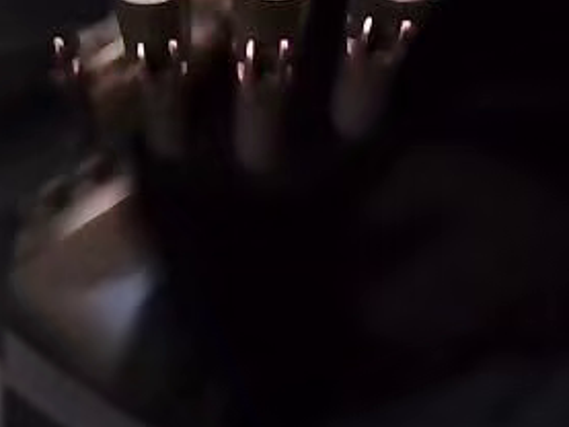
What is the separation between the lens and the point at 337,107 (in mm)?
156

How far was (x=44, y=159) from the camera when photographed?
6.0 centimetres

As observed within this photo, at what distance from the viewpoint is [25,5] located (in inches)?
2.05

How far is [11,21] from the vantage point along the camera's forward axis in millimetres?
52

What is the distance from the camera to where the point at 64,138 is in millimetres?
61
